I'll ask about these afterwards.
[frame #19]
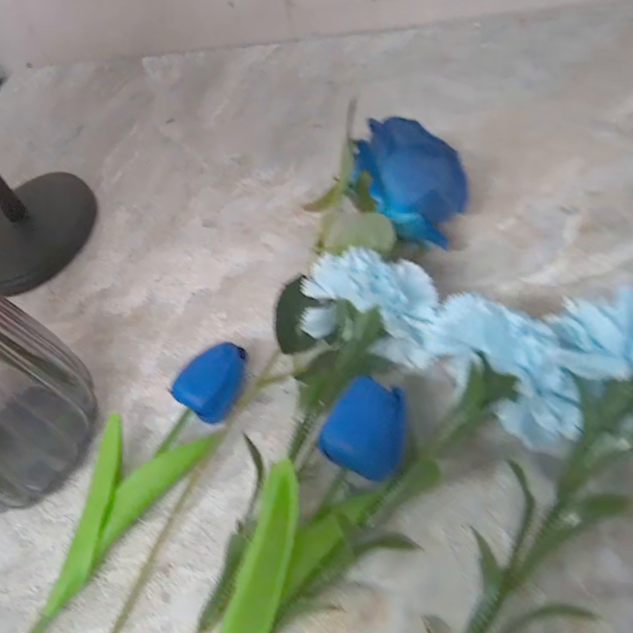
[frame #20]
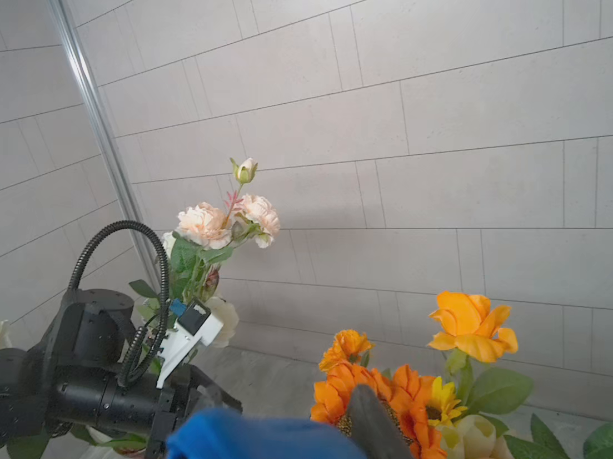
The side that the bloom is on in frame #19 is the right.
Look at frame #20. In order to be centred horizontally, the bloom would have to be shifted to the right.
